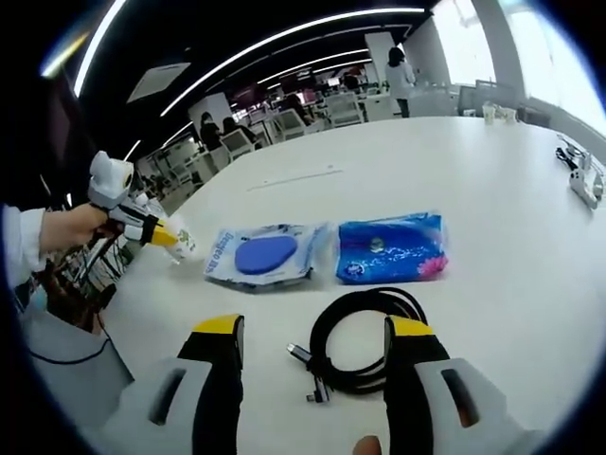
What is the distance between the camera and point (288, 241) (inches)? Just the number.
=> 11.8
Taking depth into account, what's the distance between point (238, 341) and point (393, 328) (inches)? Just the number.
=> 3.1
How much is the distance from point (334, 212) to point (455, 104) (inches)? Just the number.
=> 83.9
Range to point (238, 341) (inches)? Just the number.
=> 3.2
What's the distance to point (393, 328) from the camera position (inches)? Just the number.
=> 3.4
